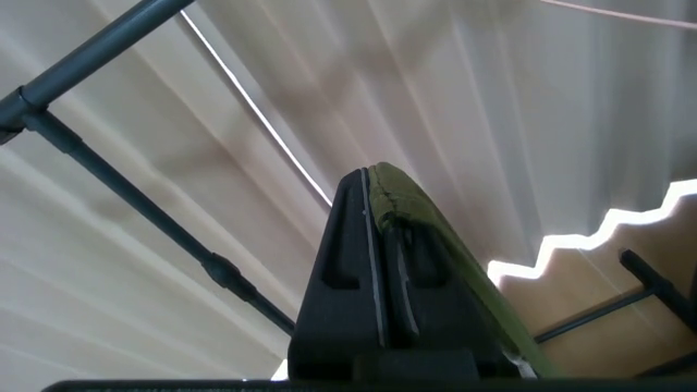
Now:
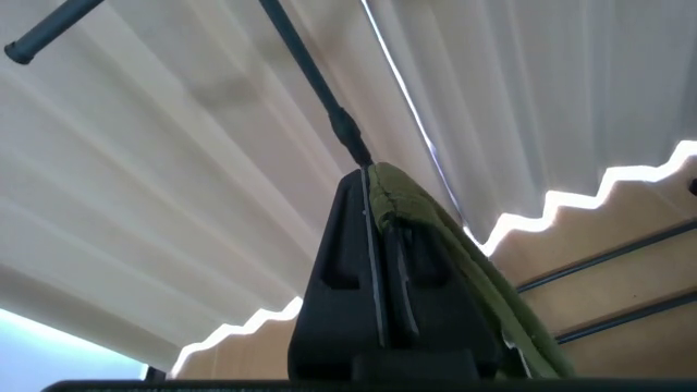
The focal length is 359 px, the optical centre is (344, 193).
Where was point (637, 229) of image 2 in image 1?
[575, 303]
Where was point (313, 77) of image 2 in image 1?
[175, 234]
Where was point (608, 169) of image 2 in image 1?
[543, 241]
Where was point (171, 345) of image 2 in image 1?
out of view
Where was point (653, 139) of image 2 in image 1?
[581, 214]
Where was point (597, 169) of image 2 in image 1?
[531, 244]
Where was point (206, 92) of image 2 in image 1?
[113, 205]
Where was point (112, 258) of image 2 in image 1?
[36, 358]
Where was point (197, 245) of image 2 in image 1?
[130, 338]
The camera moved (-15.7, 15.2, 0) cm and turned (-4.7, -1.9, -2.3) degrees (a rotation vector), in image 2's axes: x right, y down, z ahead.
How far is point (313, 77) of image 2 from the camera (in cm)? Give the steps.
Same point in image 1: (175, 234)
Lens distortion: small
With the camera's turn undone = (175, 234) rotated by (4.7, 1.9, 2.3) degrees = (189, 198)
Disparity in x = 189 - 313 = -124 px
Pixels from centre = 189 - 344 = -155 px
Depth = (focal length * move right - pixels from centre * move ahead) / disparity = (359 * (-15.7) - (-155) * 0) / (-124) = (-5636.3 - 0) / (-124) = -5636.3 / (-124) = 45.5 cm
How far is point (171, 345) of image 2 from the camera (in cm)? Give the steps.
Same point in image 1: out of view, so can't triangulate
Depth ~ 149.1 cm
